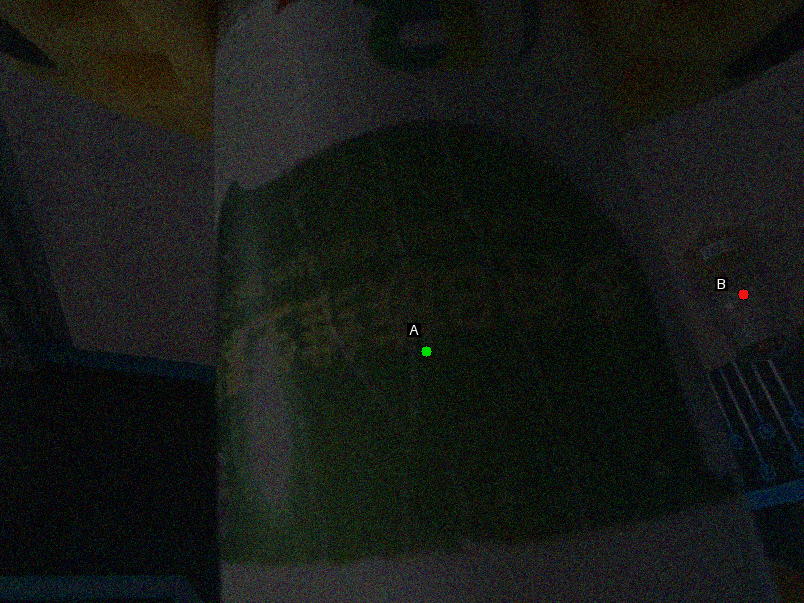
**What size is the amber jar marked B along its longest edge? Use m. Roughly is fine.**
Approx. 0.10m

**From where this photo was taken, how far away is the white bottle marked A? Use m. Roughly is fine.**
Approx. 0.04m

